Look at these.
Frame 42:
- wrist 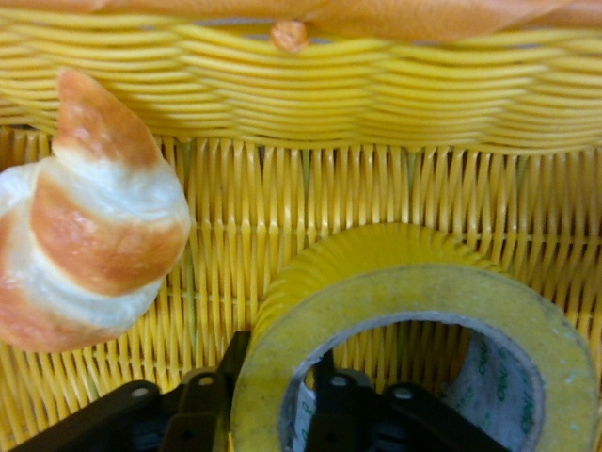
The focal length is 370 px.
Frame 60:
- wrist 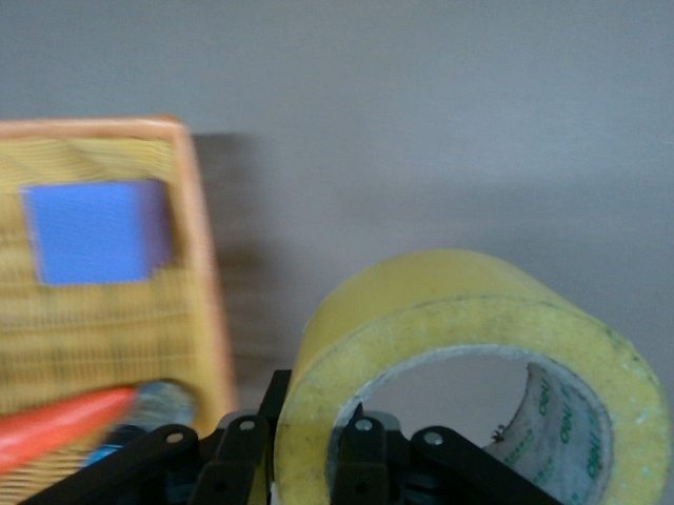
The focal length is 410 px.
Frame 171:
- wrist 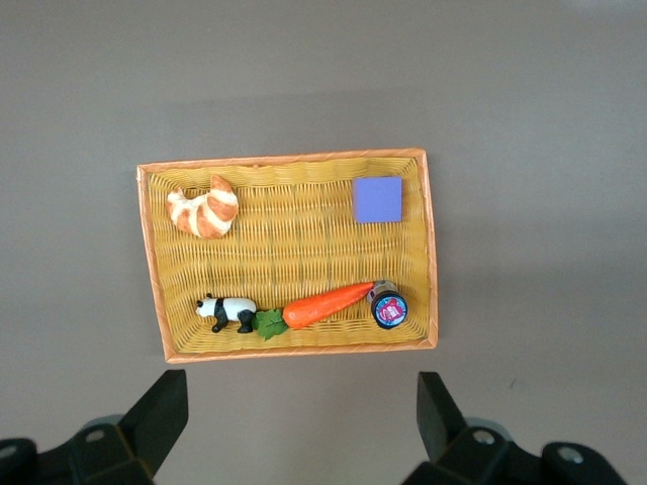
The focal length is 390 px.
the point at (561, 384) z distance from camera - 0.640 m
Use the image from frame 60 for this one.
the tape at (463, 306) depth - 0.106 m
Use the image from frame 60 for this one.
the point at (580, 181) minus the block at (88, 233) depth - 0.086 m
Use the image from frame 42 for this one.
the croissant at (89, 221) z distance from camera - 0.099 m
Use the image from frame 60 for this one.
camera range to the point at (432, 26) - 0.298 m
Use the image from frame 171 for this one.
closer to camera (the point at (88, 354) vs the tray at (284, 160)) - The tray at (284, 160)
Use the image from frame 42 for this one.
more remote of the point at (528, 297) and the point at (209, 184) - The point at (209, 184)
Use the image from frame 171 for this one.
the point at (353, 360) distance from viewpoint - 0.630 m
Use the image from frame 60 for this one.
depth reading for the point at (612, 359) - 0.107 m
